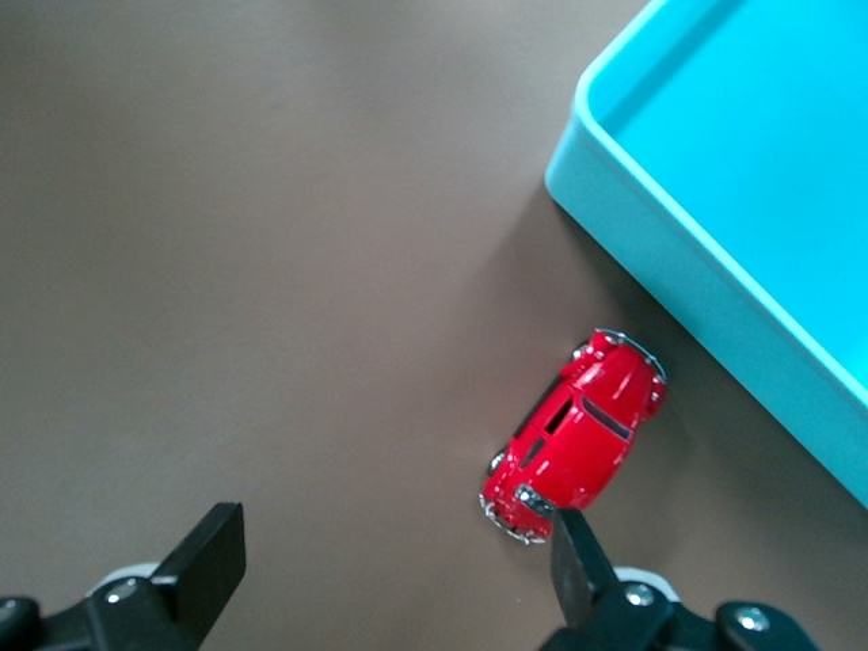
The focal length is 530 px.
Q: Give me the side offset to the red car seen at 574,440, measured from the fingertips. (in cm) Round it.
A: Best guess: 5 cm to the right.
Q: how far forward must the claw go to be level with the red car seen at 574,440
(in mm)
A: The red car seen at 574,440: 7 mm.
